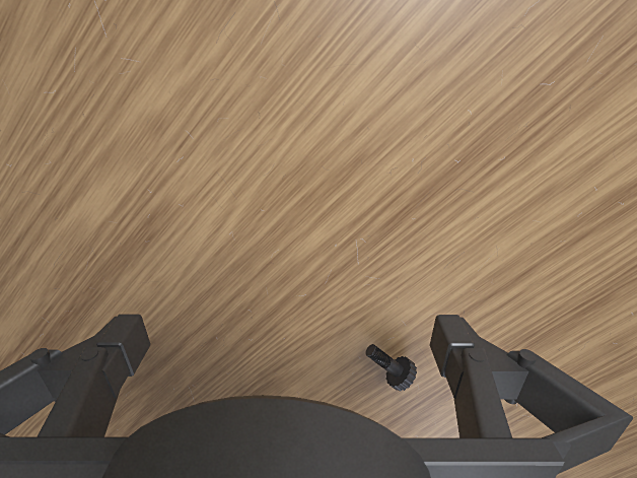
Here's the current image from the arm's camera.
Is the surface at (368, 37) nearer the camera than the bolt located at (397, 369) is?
Yes.
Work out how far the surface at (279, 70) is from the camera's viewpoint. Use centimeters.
14.4 cm.
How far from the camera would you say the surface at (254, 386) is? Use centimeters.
22.5 cm.
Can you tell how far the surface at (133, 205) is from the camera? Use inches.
6.8 in.
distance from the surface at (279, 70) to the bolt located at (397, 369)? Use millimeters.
167 mm.
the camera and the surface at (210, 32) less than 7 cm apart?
No.
